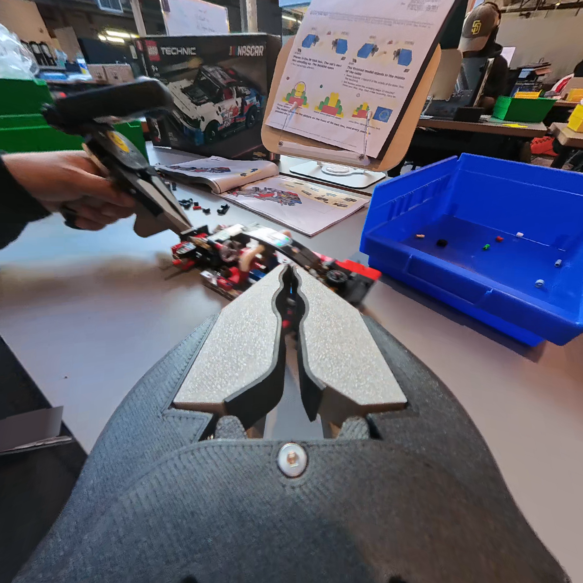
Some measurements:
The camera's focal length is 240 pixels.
The blue bin at column 441, row 284 and the stand at column 430, row 78: which of them is farther from the lens? Reply in plain English.
Answer: The farther one is the stand.
Give an estimate of the distance between the stand at column 430, row 78 and the open instruction booklet at column 284, row 195. Reply in plain English.
Answer: They're about 33.4 centimeters apart.
Which has more distance from the camera: the open instruction booklet at column 284, row 195 or point column 161, row 369? Reply in plain English.
Answer: The open instruction booklet at column 284, row 195 is the farther one.
Give the depth of point column 174, row 82 relative to the camera. Reply in plain English.
Answer: Estimated at 68.6 centimeters.
Estimate how far from the lens point column 58, row 89 is. Reply in plain English.
Answer: About 330.7 centimeters.
Looking from the camera, how much further away is point column 557, row 52 than point column 536, row 247? Reply in plain English.
Answer: About 363.3 centimeters further away.
For this photo, is point column 582, row 145 or point column 221, row 208 closer to the camera? Reply in plain English.
Answer: Point column 221, row 208 is closest.
If you measured straight from point column 536, row 247 to the blue bin at column 441, row 284 with a ruler, what would you get? Reply in plain English.
Answer: About 26.6 centimeters apart.
